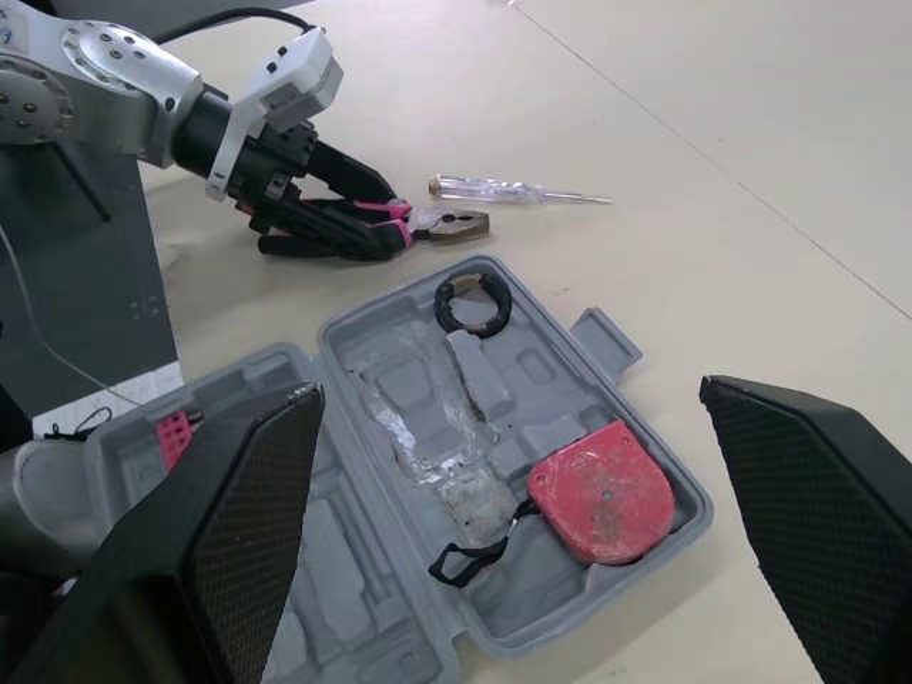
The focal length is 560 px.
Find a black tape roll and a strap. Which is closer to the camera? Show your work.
Black tape roll: at (460, 284), depth: about 33.0 cm
Strap: at (489, 555), depth: about 23.6 cm
Comparison: 23.6 < 33.0
Closer to the camera: strap
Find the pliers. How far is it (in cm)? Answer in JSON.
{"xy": [311, 228], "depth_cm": 34.1}
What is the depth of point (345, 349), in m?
0.315
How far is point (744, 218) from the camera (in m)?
0.358
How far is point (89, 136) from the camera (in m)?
0.302
